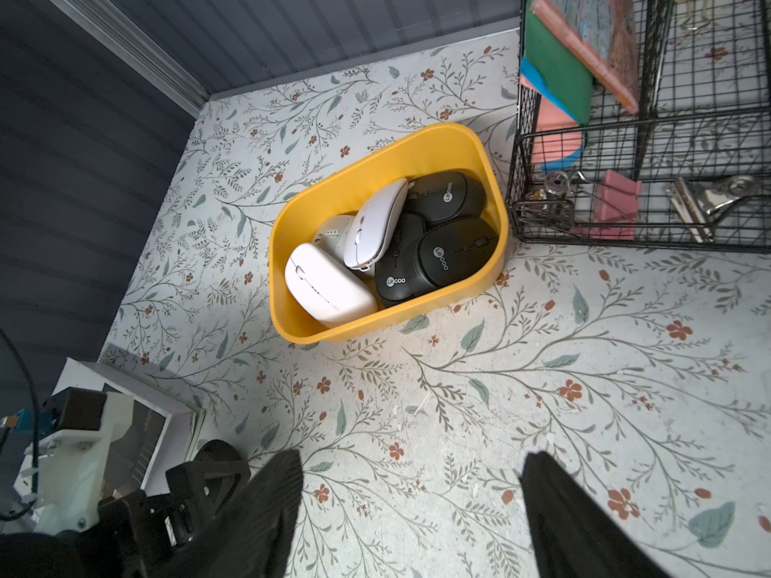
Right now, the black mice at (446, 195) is 10.7 inches from the gripper tips.
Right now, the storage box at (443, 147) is 11.9 inches from the gripper tips.
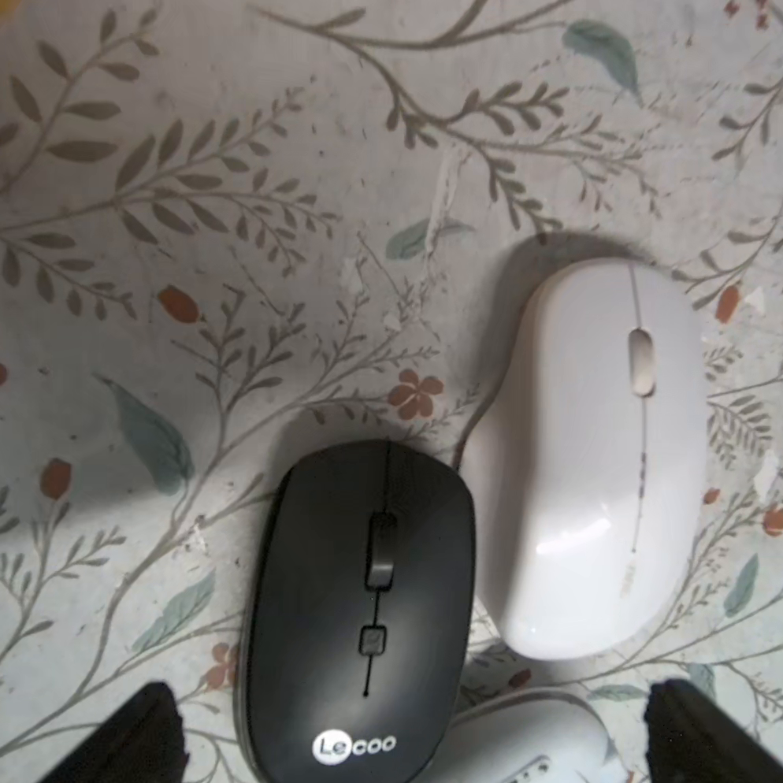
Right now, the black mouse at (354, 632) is 1.3 inches from the gripper tips.
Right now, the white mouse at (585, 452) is 2.7 inches from the gripper tips.
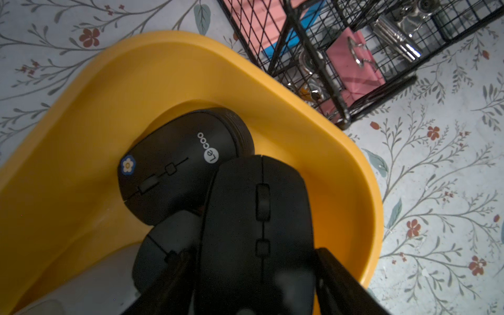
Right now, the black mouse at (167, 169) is 2.7 inches from the gripper tips.
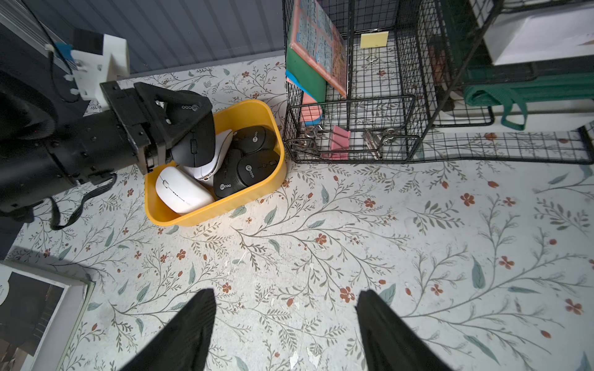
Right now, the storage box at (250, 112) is 13.7 inches from the gripper tips.
